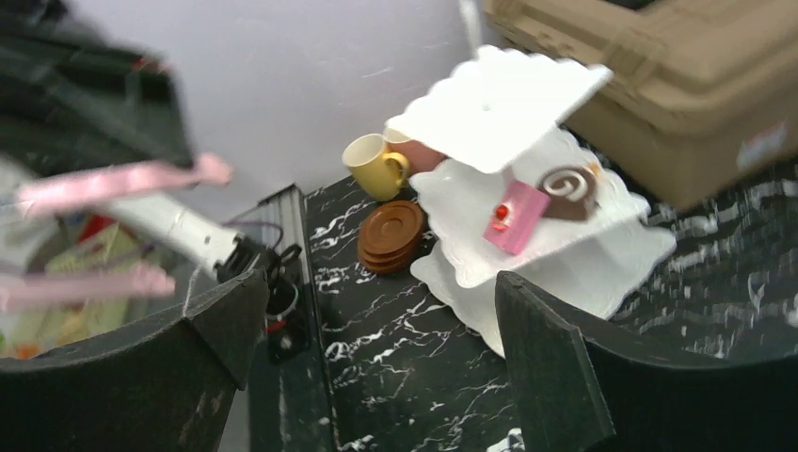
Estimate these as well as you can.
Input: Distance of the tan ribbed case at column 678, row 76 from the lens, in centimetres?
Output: Its depth is about 38.5 cm.
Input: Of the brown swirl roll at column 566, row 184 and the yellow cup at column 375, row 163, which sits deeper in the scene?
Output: That would be the yellow cup.
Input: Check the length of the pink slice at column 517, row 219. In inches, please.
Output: Looks like 2.5 in.
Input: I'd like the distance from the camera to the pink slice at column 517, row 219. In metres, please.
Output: Maybe 0.383 m.
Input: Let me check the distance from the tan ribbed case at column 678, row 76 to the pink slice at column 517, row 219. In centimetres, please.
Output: Close to 20.7 cm.
